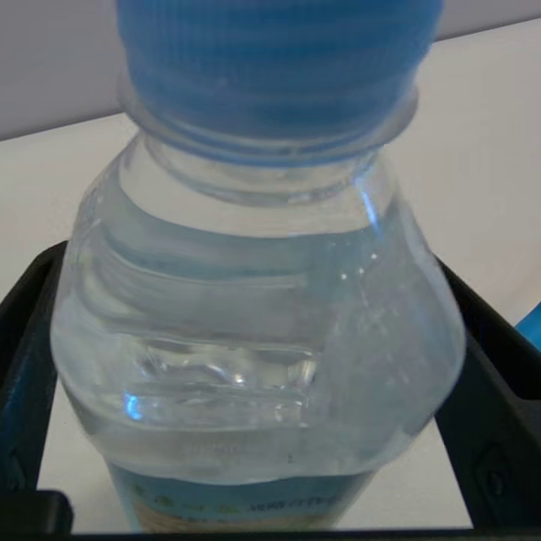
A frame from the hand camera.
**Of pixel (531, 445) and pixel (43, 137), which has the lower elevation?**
pixel (43, 137)

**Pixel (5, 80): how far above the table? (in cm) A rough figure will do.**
about 4cm

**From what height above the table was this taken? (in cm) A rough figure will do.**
about 18cm

